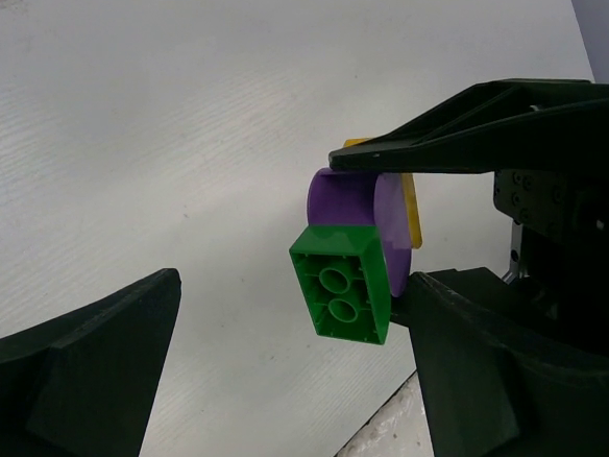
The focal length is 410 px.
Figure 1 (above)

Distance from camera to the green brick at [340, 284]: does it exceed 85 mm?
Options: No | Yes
Yes
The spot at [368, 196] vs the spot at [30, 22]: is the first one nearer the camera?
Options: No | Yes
Yes
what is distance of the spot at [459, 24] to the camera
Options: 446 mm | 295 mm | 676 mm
446 mm
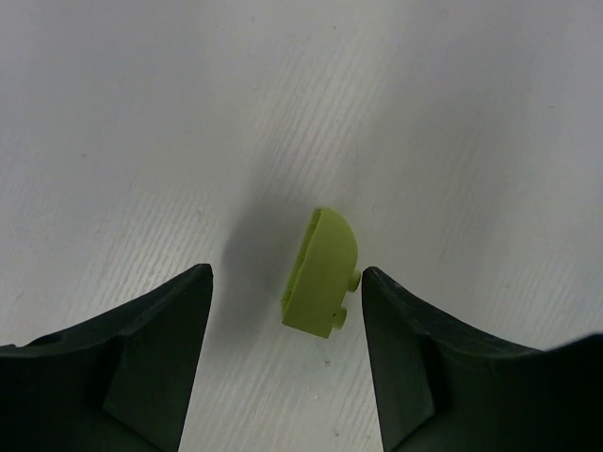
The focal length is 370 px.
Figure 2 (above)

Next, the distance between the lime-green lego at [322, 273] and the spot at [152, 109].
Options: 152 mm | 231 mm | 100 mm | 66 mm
100 mm
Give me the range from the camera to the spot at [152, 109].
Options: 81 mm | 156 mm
156 mm
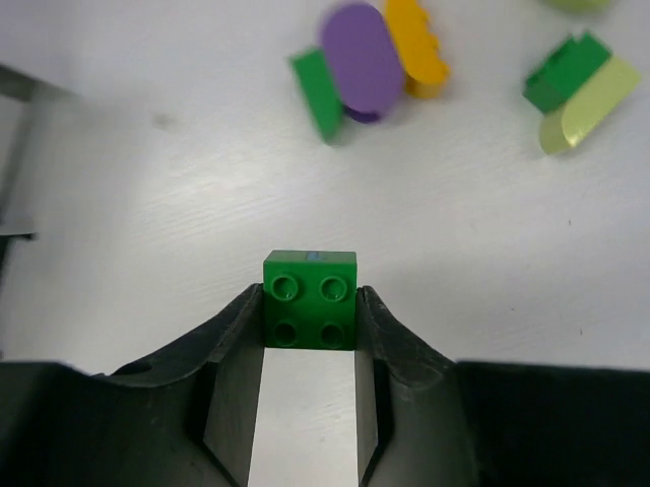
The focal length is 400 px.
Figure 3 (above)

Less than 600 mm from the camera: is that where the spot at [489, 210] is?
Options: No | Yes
Yes
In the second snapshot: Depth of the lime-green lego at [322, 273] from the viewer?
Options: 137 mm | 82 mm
137 mm
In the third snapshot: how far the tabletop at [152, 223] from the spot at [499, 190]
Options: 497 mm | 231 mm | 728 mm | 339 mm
231 mm
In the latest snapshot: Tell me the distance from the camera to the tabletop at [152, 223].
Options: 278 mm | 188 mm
278 mm
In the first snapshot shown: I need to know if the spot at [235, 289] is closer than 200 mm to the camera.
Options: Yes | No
No
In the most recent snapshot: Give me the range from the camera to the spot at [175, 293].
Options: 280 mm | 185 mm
280 mm
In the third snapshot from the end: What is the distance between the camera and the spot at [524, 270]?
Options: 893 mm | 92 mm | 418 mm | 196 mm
196 mm
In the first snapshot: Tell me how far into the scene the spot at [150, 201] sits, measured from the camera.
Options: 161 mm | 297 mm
297 mm
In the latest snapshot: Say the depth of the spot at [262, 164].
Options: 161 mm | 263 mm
263 mm
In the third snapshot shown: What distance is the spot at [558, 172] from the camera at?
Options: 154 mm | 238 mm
238 mm
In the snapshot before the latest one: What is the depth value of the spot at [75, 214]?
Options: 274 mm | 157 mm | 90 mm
157 mm
